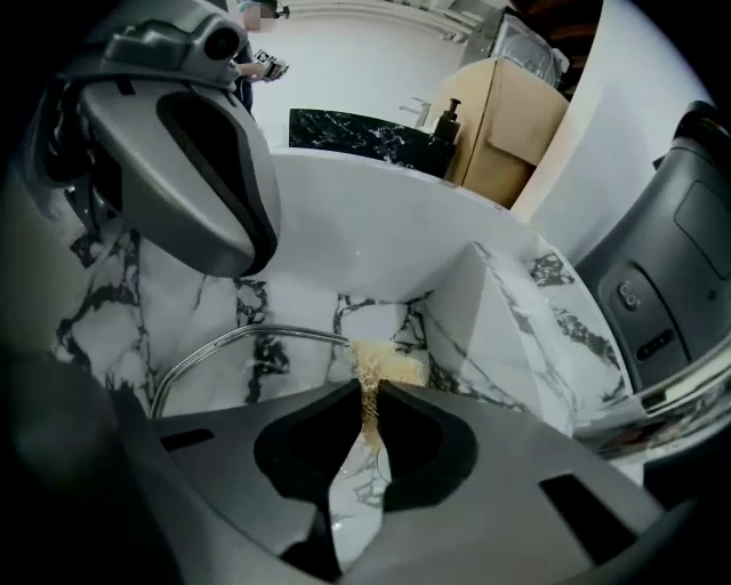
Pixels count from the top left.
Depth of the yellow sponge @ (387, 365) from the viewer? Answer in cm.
Maybe 11.4 centimetres.
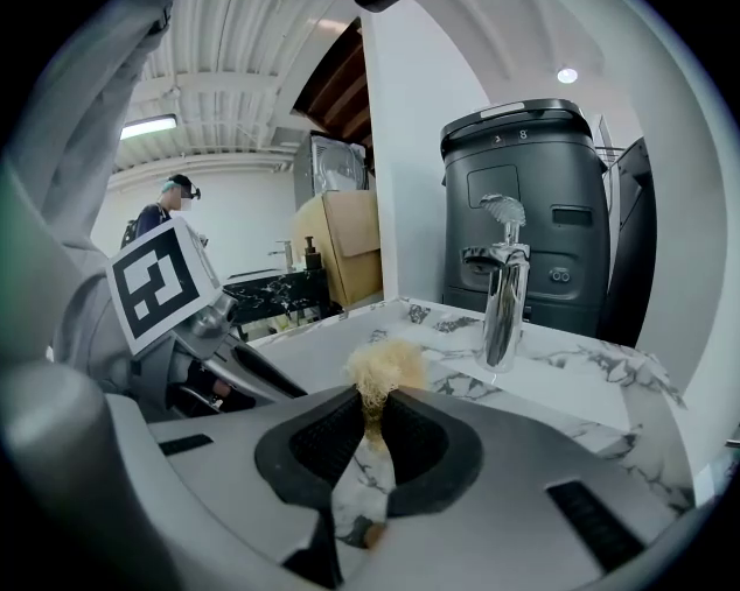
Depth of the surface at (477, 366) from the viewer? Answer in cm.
Maybe 19.2 centimetres.
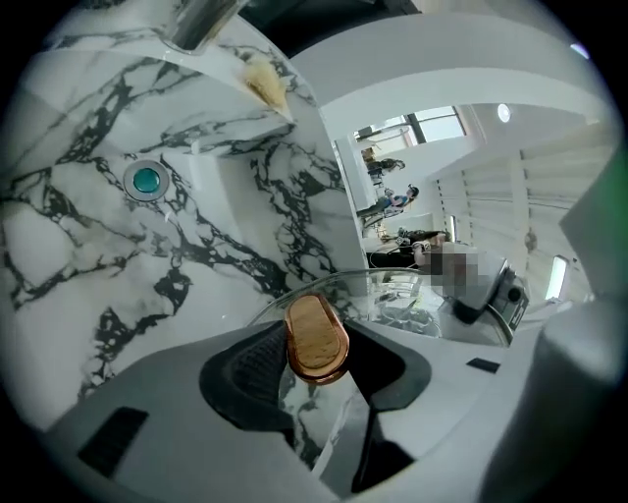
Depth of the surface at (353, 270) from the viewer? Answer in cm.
Maybe 25.2 centimetres.
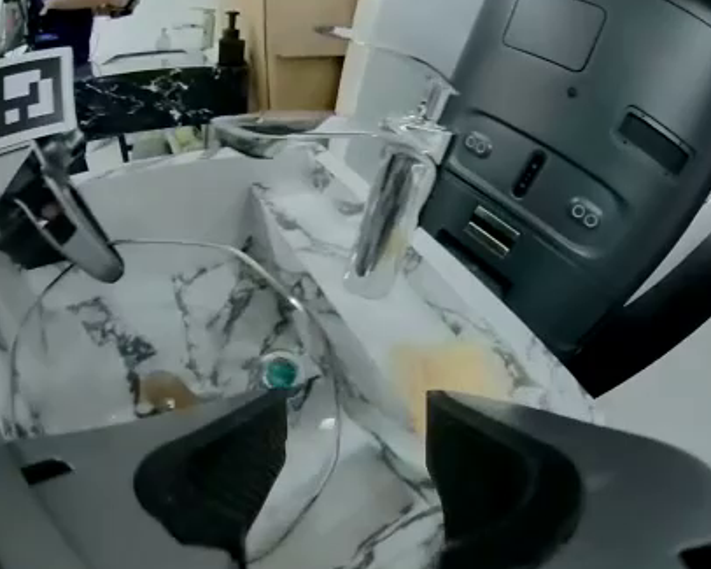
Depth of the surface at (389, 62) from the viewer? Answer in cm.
Maybe 52.3 centimetres.
